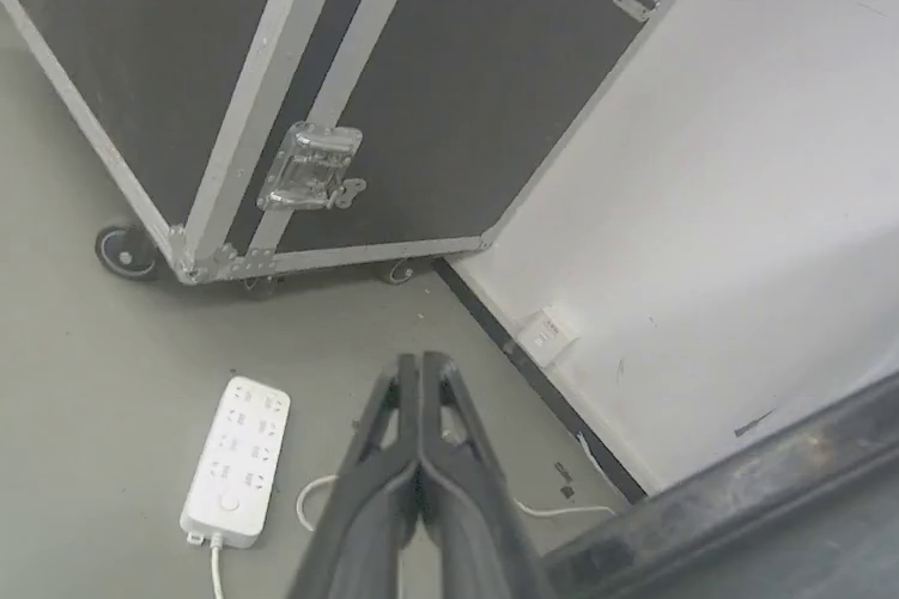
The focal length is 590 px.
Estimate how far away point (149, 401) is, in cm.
81.2
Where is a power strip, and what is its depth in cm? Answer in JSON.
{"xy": [225, 506], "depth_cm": 72.0}
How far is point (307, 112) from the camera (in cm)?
77.5
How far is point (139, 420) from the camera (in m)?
0.783
